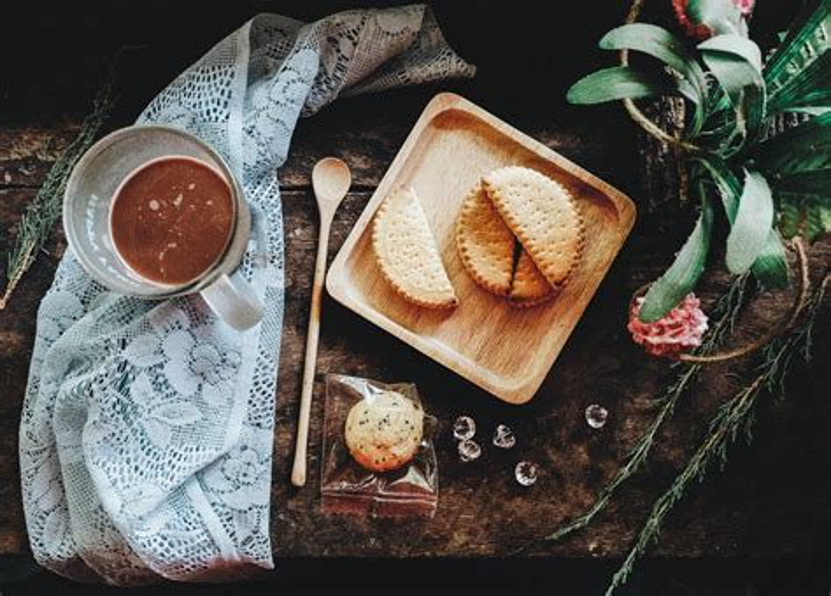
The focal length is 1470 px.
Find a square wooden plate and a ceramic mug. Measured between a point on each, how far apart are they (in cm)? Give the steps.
Square wooden plate: at (477, 314), depth ≈ 84.9 cm
Ceramic mug: at (97, 221), depth ≈ 79.5 cm
Gap across the image ≈ 21.4 cm
Depth gap = 84.9 − 79.5 = 5.4 cm
Distance = √(gap across the image² + depth gap²) = √(21.4² + 5.4²) = 22.1 cm
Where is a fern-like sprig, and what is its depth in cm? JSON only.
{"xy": [667, 405], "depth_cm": 83.5}
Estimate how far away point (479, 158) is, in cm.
85.7
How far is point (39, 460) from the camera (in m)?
0.831
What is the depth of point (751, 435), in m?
0.837
